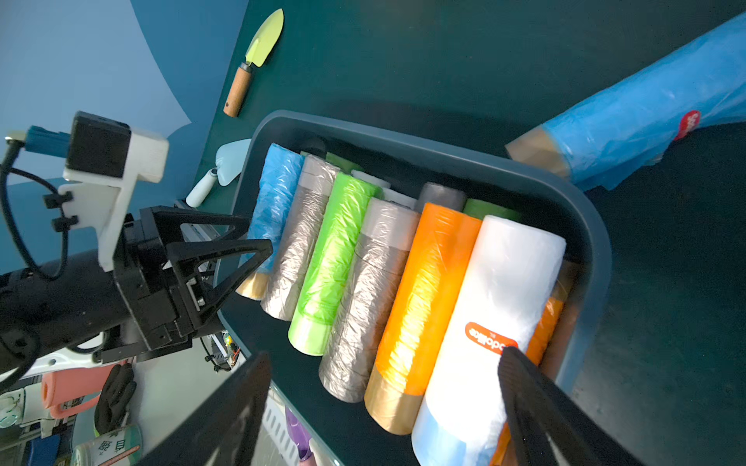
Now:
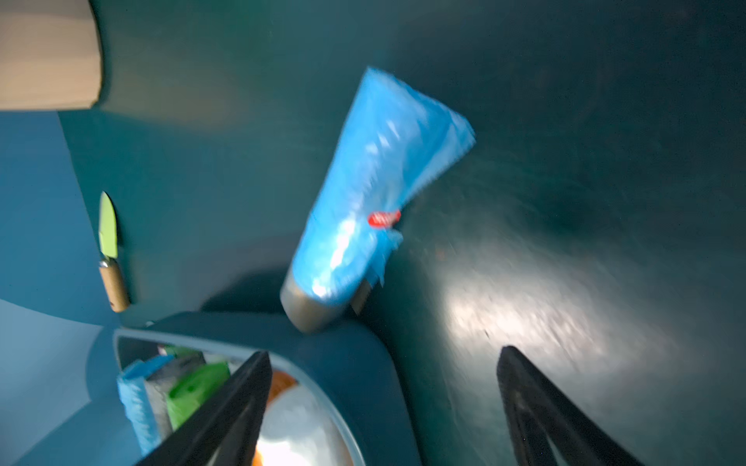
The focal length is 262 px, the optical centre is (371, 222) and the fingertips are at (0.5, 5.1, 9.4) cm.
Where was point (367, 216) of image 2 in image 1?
[687, 111]
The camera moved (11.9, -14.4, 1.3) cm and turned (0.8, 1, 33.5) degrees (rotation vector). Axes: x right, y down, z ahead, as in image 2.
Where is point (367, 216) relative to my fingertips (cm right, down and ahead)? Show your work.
Same point in image 1: (687, 111)
Lens distortion: small
Without the rotation = (687, 111) rotated by (-0.8, -1, -33.5) degrees = (565, -33)
Shift in y = -33 - 216 = -249 px
Pixels from centre = -33 - 222 = -255 px
Depth = (focal length * move down - pixels from centre * move ahead) / shift = (262 * (-14.4) - (-255) * 1.3) / (-249) = (-3772.8 - (-331.5)) / (-249) = -3441.3 / (-249) = 13.8 cm
Right of the camera = (x - centre x) * depth / focal length = (367 - 371) * 13.8 / 262 = -0.2 cm
Down from the camera = (y - centre y) * depth / focal length = (216 - 222) * 13.8 / 262 = -0.3 cm
From the fingertips = (right, down, depth) - fingertips = (-0.2, -0.3, 13.8) - (0.5, 5.1, 9.4) = (-0.7, -5.4, 4.4) cm
Between the fingers? no
